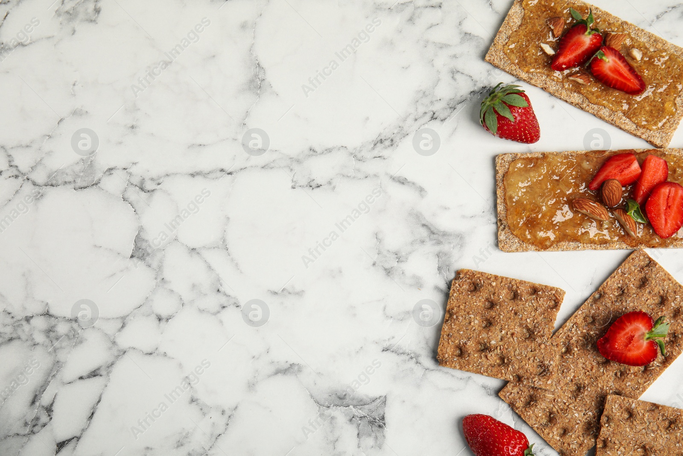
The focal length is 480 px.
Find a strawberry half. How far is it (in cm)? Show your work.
Pixel: (634, 339)
Endpoints: (597, 349), (668, 329)
Size in pixels = √((668 − 597)² + (349 − 329)²) = 74 px
True size ≈ 4.1 cm
Distance from the camera = focal length × true size / size in pixels = 480 × 4.1 / 74 = 26.6 cm
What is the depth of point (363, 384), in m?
0.292
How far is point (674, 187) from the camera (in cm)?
26.6
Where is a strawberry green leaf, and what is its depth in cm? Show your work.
Pixel: (659, 333)
Endpoints: (660, 316), (662, 355)
Size in pixels = √((662 − 660)² + (355 − 316)²) = 39 px
True size ≈ 2.1 cm
Distance from the camera = focal length × true size / size in pixels = 480 × 2.1 / 39 = 25.8 cm
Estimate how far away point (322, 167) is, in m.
0.294
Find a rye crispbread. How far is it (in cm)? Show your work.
Pixel: (498, 325)
Endpoints: (441, 328), (553, 324)
Size in pixels = √((553 − 441)² + (328 − 324)²) = 112 px
True size ≈ 6.6 cm
Distance from the camera = focal length × true size / size in pixels = 480 × 6.6 / 112 = 28.3 cm
